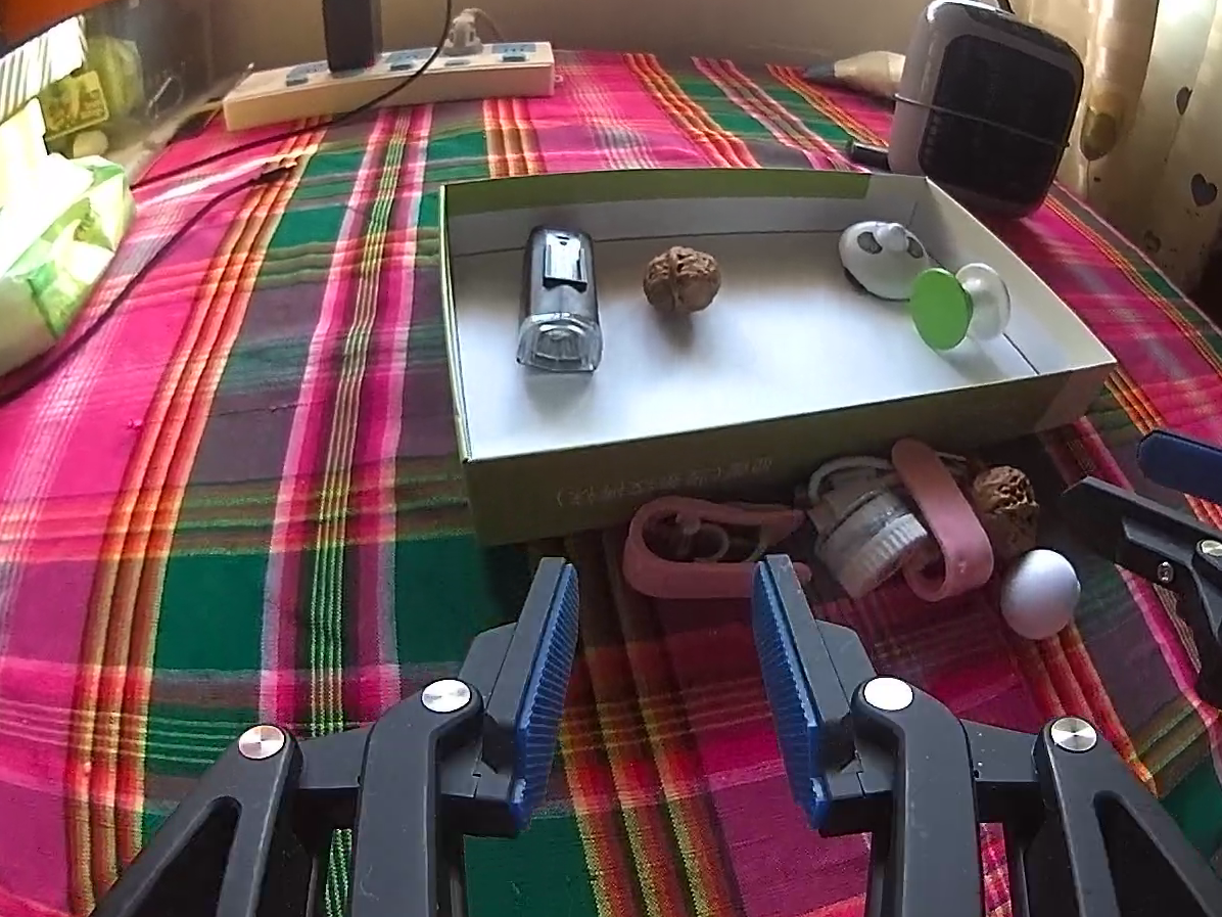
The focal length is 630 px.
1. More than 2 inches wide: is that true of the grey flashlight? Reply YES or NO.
NO.
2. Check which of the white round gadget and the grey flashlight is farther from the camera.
white round gadget
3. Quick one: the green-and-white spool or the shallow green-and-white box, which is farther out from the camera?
green-and-white spool
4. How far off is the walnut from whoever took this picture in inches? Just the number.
8.6
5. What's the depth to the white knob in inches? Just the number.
5.8
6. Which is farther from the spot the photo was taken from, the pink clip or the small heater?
small heater
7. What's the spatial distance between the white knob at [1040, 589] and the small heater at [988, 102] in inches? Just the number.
11.6
